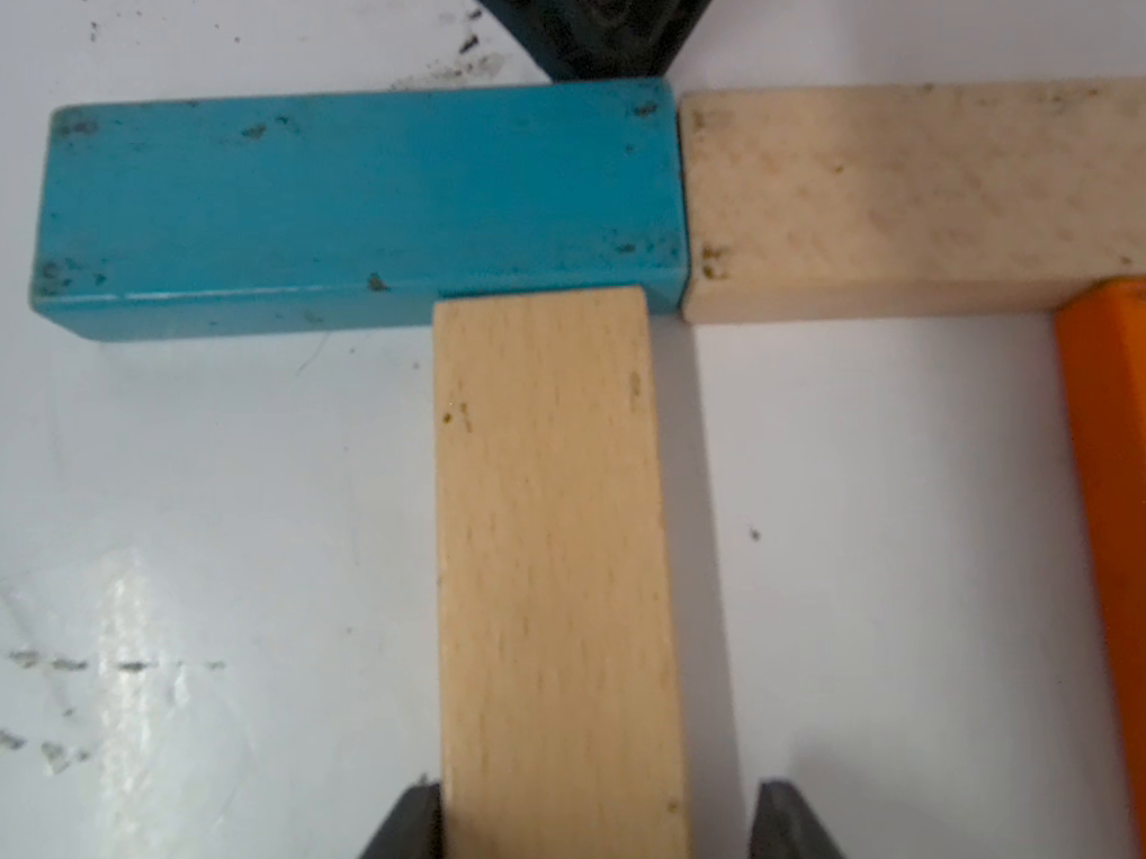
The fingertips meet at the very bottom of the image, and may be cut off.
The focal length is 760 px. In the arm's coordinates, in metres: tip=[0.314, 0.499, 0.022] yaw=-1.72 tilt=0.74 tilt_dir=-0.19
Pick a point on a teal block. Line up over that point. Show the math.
Teal block: at (358, 208)
Spot straight below the gripper: (598, 835)
Gap right in the picture ≈ -0.035 m
Gap up in the picture ≈ 0.076 m
Picture right, in the arm's axes = (cos(yaw), sin(yaw)) = (cos(-1.72), sin(-1.72)) = (-0.149, -0.989)
Picture up, in the arm's axes = (-sin(yaw), cos(yaw)) = (0.989, -0.149)
Move = gap right · picture right + gap up · picture up = -0.035 · (-0.149, -0.989) + 0.076 · (0.989, -0.149) = (0.080, 0.023) m
New position = tip + move = (0.314, 0.499) + (0.080, 0.023) = (0.394, 0.522) m
Distance to move = √(0.080² + 0.023²) = 0.083 m
Lined up to begin with (within 0.02 m)? 0.083 ≥ 0.02, so no
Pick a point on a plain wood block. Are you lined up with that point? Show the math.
Plain wood block: at (561, 670)
Spot straight below the gripper: (598, 835)
Gap right in the picture ≈ -0.006 m
Gap up in the picture ≈ 0.019 m
Picture right, in the arm's axes = (cos(yaw), sin(yaw)) = (cos(-1.72), sin(-1.72)) = (-0.149, -0.989)
Picture up, in the arm's axes = (-sin(yaw), cos(yaw)) = (0.989, -0.149)
Move = gap right · picture right + gap up · picture up = -0.006 · (-0.149, -0.989) + 0.019 · (0.989, -0.149) = (0.020, 0.003) m
New position = tip + move = (0.314, 0.499) + (0.020, 0.003) = (0.334, 0.502) m
Distance to move = √(0.020² + 0.003²) = 0.02022 m
Lined up (within 0.02 m)? 0.02022 ≥ 0.02, so no
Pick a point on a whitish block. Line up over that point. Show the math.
Whitish block: at (988, 197)
Spot straight below the gripper: (598, 835)
Gap right in the picture ≈ 0.054 m
Gap up in the picture ≈ 0.079 m
Picture right, in the arm's axes = (cos(yaw), sin(yaw)) = (cos(-1.72), sin(-1.72)) = (-0.149, -0.989)
Picture up, in the arm's axes = (-sin(yaw), cos(yaw)) = (0.989, -0.149)
Move = gap right · picture right + gap up · picture up = 0.054 · (-0.149, -0.989) + 0.079 · (0.989, -0.149) = (0.070, -0.065) m
New position = tip + move = (0.314, 0.499) + (0.070, -0.065) = (0.384, 0.434) m
Distance to move = √(0.070² + (-0.065)²) = 0.096 m
Lined up to begin with (within 0.02 m)? 0.096 ≥ 0.02, so no
